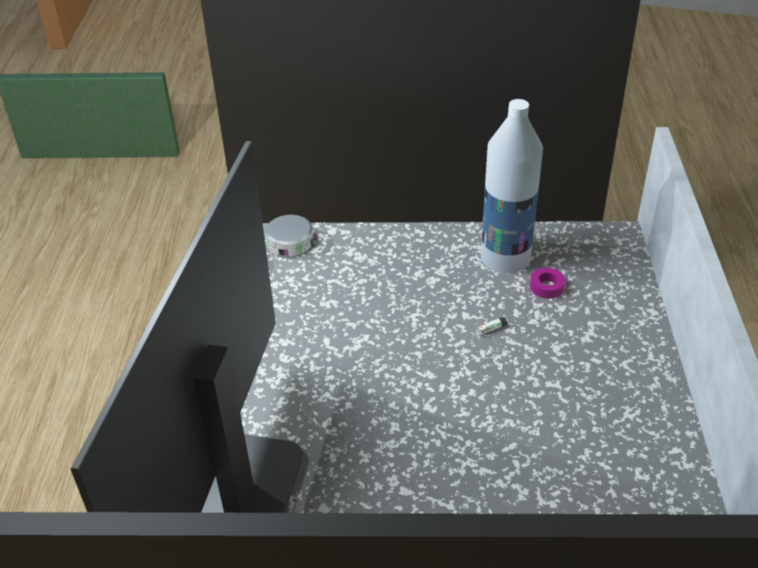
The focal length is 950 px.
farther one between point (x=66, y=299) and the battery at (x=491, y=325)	point (x=66, y=299)
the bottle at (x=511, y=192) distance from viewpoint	1.53 metres
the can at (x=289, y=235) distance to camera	1.68 metres
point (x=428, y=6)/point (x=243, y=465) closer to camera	point (x=243, y=465)
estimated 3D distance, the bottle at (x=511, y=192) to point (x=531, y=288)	0.18 metres
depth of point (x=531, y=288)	1.61 metres
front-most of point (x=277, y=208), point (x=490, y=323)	point (x=490, y=323)
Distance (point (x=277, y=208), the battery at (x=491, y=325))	0.79 metres
